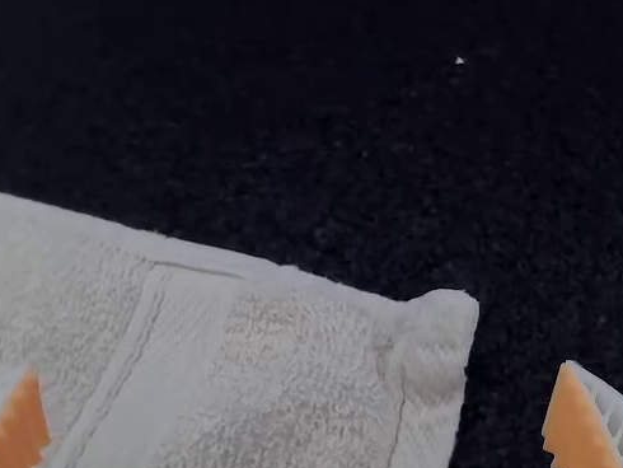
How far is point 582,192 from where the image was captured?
0.564 ft

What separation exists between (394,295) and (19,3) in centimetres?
22.0

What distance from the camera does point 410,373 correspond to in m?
0.15

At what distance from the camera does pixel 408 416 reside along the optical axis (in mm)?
144

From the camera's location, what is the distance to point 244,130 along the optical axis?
0.663 ft

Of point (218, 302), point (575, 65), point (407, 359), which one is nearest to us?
point (407, 359)

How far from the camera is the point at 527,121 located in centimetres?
18.8

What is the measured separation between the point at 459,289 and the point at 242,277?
0.173 ft

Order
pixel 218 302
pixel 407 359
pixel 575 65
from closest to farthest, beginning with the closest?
pixel 407 359
pixel 218 302
pixel 575 65

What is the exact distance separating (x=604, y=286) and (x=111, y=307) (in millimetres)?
124

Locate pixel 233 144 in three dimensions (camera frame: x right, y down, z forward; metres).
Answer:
(-0.022, -0.026, 0.200)

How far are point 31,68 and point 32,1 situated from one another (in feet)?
0.17

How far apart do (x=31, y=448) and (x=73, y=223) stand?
9.1 cm

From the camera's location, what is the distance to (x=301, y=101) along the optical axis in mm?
205

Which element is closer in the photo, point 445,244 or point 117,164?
point 445,244

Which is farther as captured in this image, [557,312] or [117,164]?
[117,164]

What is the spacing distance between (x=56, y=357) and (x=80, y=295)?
18 millimetres

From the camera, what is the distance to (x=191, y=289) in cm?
17.3

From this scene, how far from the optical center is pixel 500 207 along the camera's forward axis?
0.569 ft

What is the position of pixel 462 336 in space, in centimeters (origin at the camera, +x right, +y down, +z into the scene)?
(3.1, 2.1, 14.1)

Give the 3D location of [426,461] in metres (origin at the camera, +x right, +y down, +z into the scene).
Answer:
(0.024, 0.047, 0.139)

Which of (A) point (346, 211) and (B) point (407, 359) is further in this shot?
(A) point (346, 211)

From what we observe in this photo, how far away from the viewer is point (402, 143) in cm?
19.0
